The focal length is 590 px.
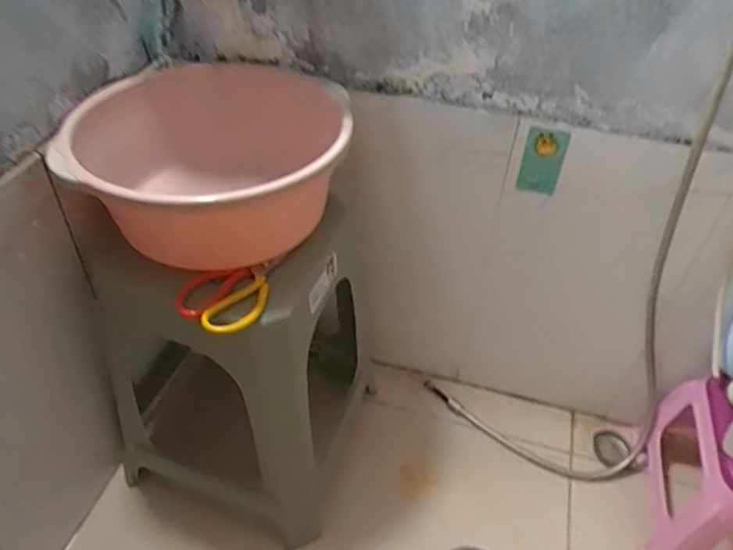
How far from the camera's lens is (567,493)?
1.104 metres

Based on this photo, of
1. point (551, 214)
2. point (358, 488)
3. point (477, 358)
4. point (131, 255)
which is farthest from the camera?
point (477, 358)

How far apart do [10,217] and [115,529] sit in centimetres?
61.3

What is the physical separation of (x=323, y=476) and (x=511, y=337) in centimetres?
45.2

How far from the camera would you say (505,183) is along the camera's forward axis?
0.904 metres

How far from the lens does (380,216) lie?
3.084ft

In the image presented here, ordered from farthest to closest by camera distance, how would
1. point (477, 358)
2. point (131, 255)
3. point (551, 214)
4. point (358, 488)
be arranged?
point (477, 358)
point (358, 488)
point (551, 214)
point (131, 255)

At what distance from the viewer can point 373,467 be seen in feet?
3.536

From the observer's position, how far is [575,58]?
2.548 ft

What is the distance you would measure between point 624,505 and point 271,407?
727 mm

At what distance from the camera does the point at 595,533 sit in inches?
44.44

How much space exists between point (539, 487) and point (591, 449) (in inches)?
5.49

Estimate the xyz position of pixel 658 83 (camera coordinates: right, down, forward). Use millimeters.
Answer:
(382, -250, 770)

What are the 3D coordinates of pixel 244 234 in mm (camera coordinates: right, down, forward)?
(-163, -54, 787)

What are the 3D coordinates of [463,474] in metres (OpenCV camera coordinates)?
(0.186, 0.381, 1.122)

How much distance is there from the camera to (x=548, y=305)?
3.631 feet

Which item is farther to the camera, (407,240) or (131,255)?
(407,240)

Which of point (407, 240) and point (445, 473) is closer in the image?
point (407, 240)

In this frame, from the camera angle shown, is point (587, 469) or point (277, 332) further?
point (587, 469)

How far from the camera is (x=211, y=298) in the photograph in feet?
2.313

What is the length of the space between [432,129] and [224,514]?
28.98 inches

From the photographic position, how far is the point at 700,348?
0.987 m

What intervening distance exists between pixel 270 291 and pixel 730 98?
0.637 metres
